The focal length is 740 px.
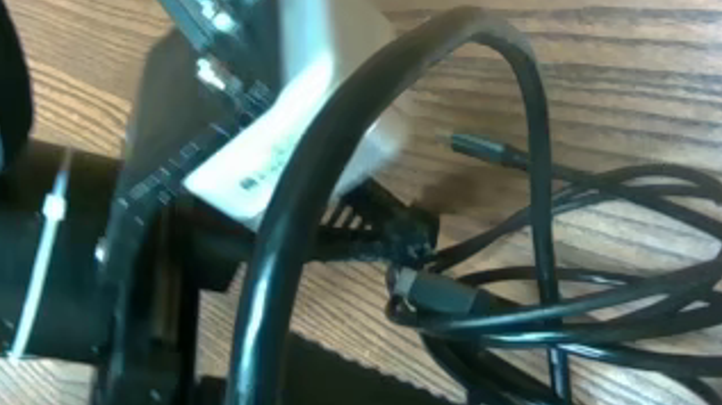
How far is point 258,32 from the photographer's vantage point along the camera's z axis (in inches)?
5.02

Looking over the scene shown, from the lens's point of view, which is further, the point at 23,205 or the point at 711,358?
the point at 711,358

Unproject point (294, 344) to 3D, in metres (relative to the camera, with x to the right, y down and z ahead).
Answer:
(-0.016, 0.033, 0.171)

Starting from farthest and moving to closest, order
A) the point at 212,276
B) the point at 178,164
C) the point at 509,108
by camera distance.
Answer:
1. the point at 509,108
2. the point at 212,276
3. the point at 178,164

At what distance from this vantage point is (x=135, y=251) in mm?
157

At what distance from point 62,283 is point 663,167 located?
0.204m

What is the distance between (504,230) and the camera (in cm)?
29.7

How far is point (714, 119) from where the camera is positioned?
0.861ft

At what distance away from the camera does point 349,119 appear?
0.089 meters

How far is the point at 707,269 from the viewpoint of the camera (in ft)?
0.783

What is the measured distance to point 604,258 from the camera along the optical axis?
0.279 metres

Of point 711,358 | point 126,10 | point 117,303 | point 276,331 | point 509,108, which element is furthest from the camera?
point 126,10

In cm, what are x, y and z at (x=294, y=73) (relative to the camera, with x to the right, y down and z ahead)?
(-1.2, -2.2, 12.7)

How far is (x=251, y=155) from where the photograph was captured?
13.4 cm

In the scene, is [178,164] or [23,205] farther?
[23,205]

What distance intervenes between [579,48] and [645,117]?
0.036 metres

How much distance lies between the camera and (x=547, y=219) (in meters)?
0.271

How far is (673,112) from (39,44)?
40.8 centimetres

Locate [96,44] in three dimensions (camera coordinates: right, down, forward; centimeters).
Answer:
(-16.8, -10.1, 45.8)

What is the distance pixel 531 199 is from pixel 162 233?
147 mm

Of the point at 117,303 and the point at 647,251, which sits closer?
the point at 117,303

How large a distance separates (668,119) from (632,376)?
0.090m

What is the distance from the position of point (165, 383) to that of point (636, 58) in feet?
0.673
